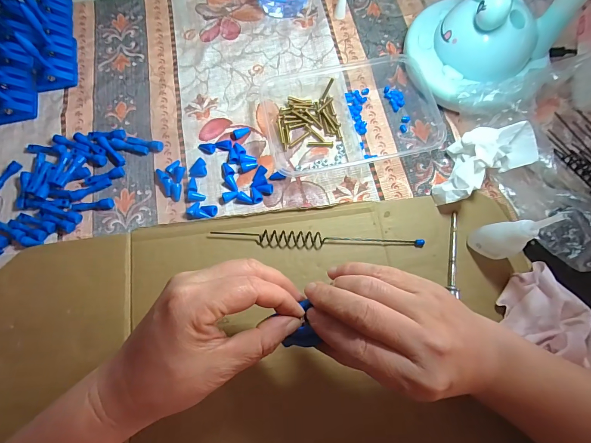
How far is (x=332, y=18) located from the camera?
0.40 metres

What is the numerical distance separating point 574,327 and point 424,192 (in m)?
0.16

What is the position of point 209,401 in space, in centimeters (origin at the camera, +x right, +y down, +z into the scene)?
(-7.0, 14.8, 26.7)

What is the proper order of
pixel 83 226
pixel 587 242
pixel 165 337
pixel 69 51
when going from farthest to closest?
pixel 69 51
pixel 83 226
pixel 587 242
pixel 165 337

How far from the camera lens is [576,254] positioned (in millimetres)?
272

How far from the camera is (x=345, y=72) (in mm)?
365

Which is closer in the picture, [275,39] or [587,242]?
[587,242]

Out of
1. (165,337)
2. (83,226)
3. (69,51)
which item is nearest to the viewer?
(165,337)

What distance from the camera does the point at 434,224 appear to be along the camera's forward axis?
12.23 inches

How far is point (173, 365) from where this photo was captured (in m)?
0.17

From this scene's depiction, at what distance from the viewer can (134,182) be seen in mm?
328

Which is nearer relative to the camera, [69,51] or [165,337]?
[165,337]

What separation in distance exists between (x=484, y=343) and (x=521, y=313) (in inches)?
4.23

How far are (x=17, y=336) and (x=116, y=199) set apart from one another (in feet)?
0.47

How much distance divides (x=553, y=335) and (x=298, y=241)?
22.4 cm

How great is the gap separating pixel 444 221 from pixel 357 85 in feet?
0.58

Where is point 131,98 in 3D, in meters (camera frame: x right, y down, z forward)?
(-0.183, -0.137, 0.362)

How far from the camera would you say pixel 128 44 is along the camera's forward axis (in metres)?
0.39

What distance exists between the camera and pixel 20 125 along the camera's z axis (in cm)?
34.9

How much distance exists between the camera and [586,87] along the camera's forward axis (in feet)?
1.10

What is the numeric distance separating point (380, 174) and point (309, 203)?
7.9 centimetres

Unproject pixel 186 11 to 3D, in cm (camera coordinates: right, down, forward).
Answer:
(-13.6, -26.3, 40.6)

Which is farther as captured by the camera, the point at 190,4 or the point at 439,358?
the point at 190,4
